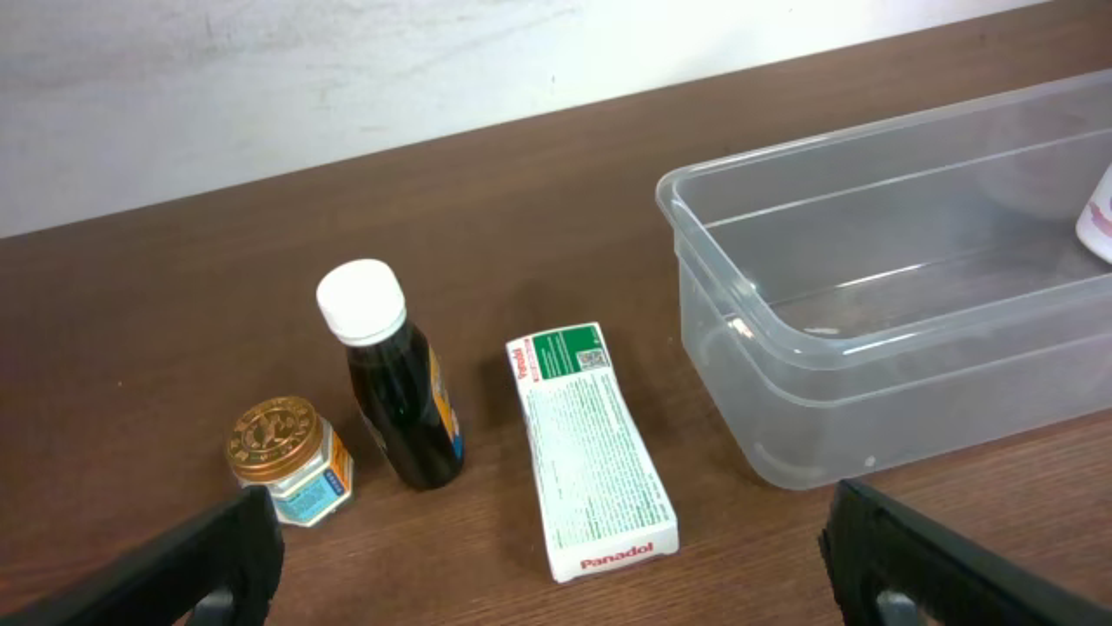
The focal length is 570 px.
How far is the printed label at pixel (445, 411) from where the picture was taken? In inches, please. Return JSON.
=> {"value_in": 10.1}
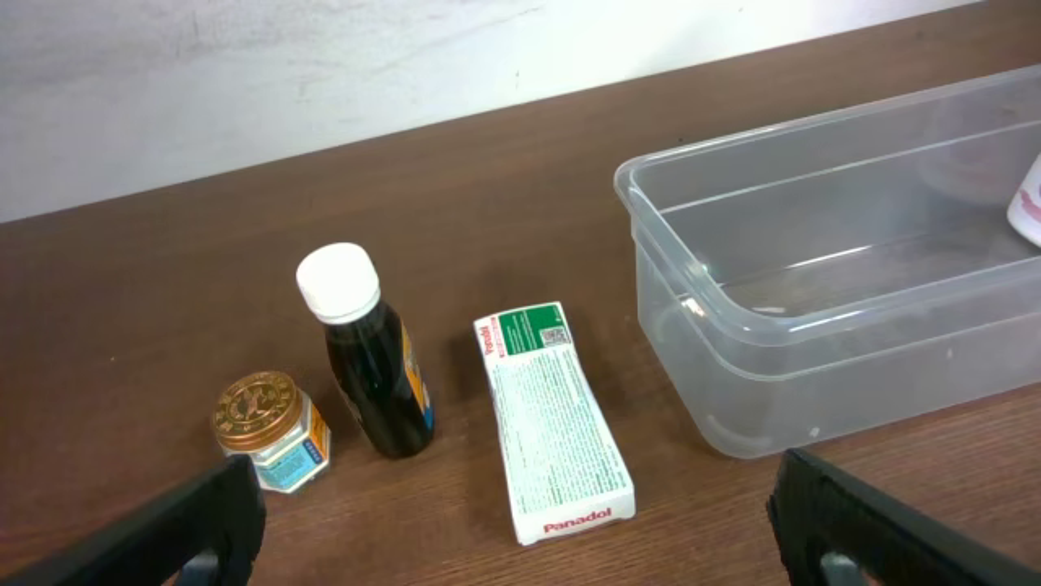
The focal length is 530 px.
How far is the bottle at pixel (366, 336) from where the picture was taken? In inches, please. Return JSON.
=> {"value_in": 8.7}
